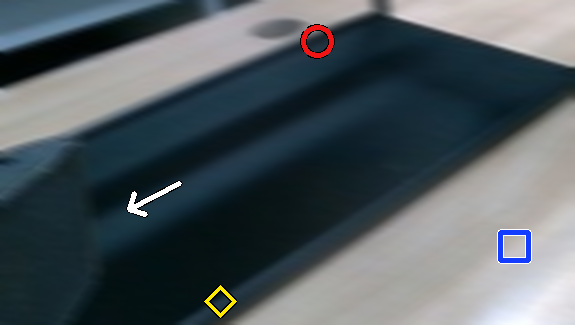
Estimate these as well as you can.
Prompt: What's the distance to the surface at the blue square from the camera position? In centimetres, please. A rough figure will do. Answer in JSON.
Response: {"estimate_cm": 21}

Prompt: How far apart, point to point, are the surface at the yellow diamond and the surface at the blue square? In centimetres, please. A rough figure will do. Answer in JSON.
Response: {"estimate_cm": 10}

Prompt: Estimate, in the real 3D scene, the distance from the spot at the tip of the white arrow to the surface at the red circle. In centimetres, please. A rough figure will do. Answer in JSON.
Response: {"estimate_cm": 17}

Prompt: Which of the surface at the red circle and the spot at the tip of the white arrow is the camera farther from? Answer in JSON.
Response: {"estimate": "surface at the red circle"}

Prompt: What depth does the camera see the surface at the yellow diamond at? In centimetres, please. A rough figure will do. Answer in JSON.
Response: {"estimate_cm": 20}

